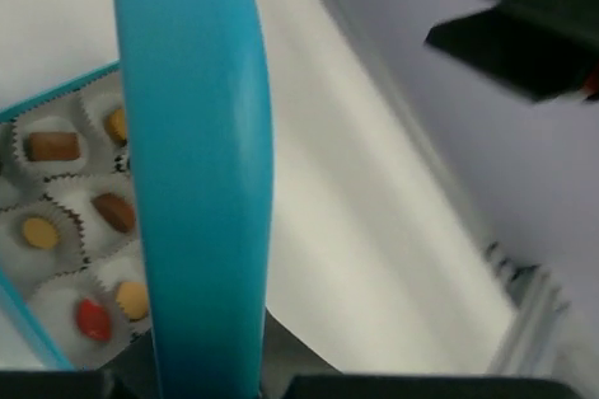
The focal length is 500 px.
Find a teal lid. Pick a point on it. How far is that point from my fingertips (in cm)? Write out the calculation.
Where the fingertips would meet: pixel (216, 285), depth ≈ 14.9 cm
Teal lid: pixel (191, 37), depth ≈ 5.2 cm
Ahead = object depth − fingertip depth = 5.2 − 14.9 = -9.7 cm
Right of the fingertips ≈ 0.0 cm
Down from the fingertips ≈ -3.8 cm
Straight-line distance = √(ahead² + right² + down²) = √((-9.7)² + 0.0² + (-3.8)²) = 10.4 cm
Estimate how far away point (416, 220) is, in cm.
60.0
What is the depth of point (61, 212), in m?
0.362
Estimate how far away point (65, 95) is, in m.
0.376
